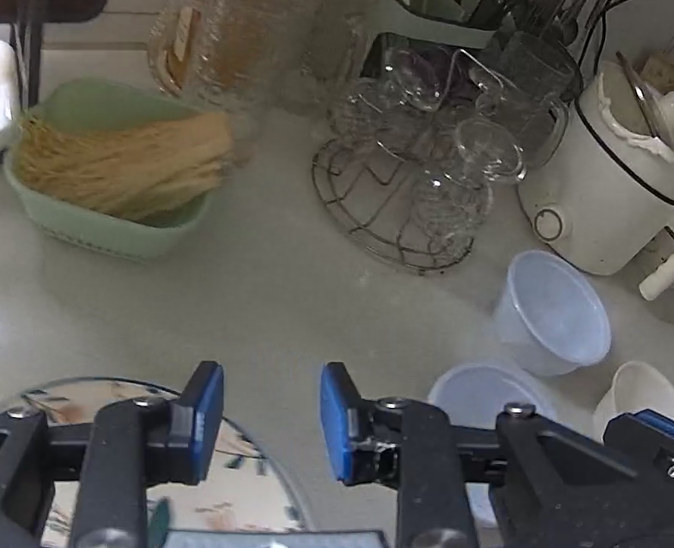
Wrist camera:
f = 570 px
Could you check if the white electric pot near column 618, row 186 is closer to the camera than 210 millimetres? Reply YES or NO.
NO

How far does the camera sit from the red-lidded jar near column 235, row 11 (mm)? Just the number.
392

i need the depth for the deeper pale-blue plastic bowl near column 553, row 311
I need it in mm. Just the number.
523

What's the range from the camera to the small white bowl near column 644, row 394 (mm)? Just the number.
478

the floral plate near column 235, row 489 or the shallow pale-blue plastic bowl near column 481, row 386 nearer to camera
floral plate

What's the length of the vector from the white electric pot near column 618, row 186 to the deeper pale-blue plastic bowl near column 553, row 311 (mm)? Just the number.
143

What's the distance to pixel column 95, row 51 from the camera position (mm)? Just the number.
513

